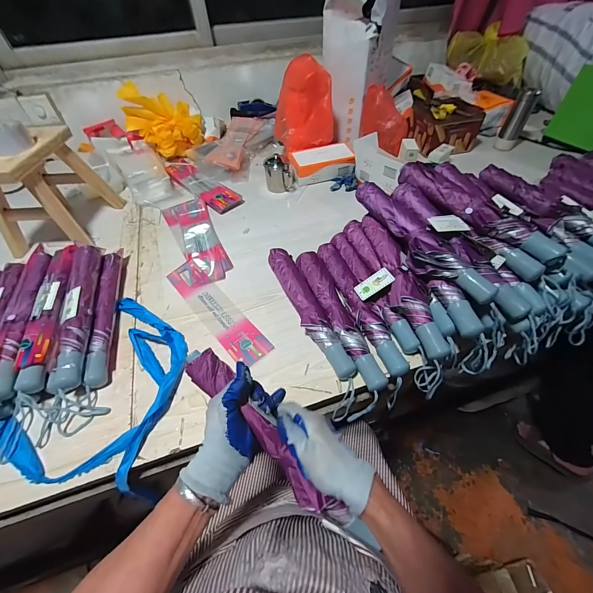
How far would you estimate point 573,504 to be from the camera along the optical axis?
933 millimetres

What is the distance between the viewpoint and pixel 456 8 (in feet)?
3.782

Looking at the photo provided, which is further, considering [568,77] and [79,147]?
[568,77]

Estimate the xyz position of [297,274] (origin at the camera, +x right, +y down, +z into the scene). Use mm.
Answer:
(1, -48, 623)

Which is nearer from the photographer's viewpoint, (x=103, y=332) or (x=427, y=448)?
(x=103, y=332)

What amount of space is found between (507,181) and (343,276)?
476 millimetres

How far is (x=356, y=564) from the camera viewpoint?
30.5cm

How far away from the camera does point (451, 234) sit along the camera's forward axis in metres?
0.535

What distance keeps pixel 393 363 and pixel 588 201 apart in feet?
2.544

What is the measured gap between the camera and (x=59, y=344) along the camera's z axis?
0.507 metres

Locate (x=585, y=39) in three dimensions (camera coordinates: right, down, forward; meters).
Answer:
(1.086, -0.968, 1.073)

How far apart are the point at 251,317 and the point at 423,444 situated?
0.926m

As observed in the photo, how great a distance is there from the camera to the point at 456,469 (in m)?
1.040

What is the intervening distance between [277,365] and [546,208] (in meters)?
0.688

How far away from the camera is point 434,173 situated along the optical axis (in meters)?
0.582

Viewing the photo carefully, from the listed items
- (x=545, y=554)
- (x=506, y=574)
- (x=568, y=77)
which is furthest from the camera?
(x=568, y=77)

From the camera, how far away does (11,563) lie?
916 millimetres

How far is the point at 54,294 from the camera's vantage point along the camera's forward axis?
0.568 metres

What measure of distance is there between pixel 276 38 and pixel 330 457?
1464 mm

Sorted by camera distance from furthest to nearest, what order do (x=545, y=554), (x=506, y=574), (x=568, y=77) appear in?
1. (x=568, y=77)
2. (x=545, y=554)
3. (x=506, y=574)

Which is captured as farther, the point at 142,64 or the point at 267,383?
the point at 142,64

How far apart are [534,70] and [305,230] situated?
1308 mm

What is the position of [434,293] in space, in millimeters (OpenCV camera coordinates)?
(253, -6, 524)
